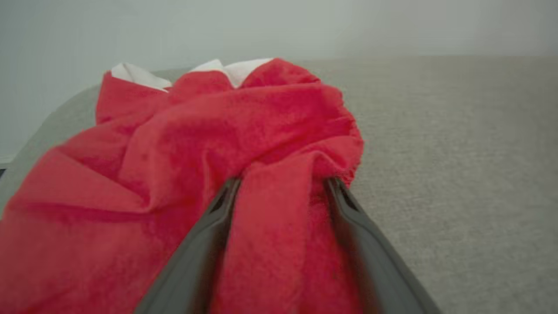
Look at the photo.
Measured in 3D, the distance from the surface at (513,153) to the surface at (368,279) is 5.4 in.
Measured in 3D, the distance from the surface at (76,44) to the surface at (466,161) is 20.2 in.
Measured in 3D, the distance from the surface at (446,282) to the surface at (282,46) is 14.8 in.
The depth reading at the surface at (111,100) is 5.5 in.
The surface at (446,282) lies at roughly 3.3 in from the camera.
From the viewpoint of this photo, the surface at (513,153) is 4.9 in away.
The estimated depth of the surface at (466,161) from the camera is 4.7 in.
